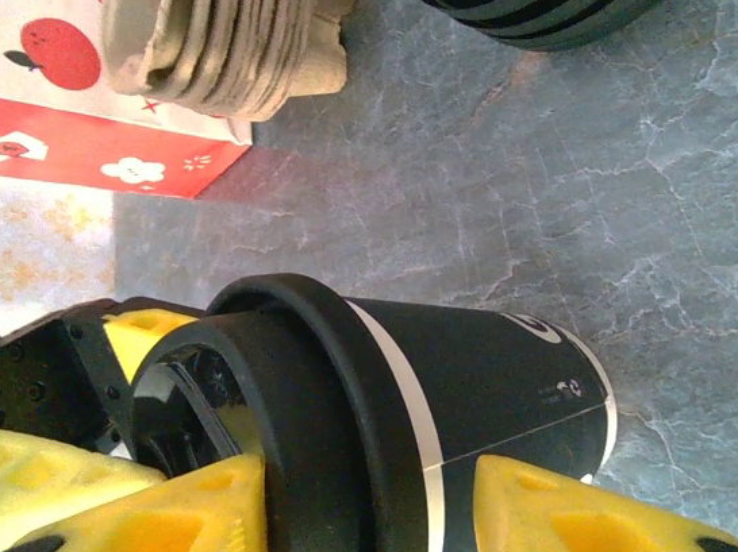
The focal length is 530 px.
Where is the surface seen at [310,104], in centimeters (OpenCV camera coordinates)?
(-3.3, -9.7, 29.9)

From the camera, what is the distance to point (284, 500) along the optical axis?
8.1cm

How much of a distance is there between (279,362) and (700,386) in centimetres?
12.1

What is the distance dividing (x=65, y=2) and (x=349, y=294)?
222 millimetres

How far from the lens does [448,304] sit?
0.219 metres

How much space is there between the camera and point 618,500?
0.072m

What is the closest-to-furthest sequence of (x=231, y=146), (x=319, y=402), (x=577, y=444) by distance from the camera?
1. (x=319, y=402)
2. (x=577, y=444)
3. (x=231, y=146)

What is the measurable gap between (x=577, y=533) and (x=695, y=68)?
138mm

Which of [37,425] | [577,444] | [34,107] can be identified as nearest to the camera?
[577,444]

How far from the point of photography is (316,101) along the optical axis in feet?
0.967

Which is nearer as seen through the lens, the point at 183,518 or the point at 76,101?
the point at 183,518

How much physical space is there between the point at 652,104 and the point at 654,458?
0.106 meters

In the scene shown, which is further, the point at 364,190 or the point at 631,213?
the point at 364,190

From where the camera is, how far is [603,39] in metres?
0.169

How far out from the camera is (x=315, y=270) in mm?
293

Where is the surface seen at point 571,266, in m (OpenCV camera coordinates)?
(0.068, -0.003, 0.176)

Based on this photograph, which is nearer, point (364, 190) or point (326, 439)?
point (326, 439)

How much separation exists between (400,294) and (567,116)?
0.103m

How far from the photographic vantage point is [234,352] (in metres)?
0.096

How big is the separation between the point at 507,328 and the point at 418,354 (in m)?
0.045

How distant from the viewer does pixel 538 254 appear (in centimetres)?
18.6

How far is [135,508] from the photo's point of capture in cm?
7.1

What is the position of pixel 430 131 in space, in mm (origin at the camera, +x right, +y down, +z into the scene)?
(27, -62, 228)
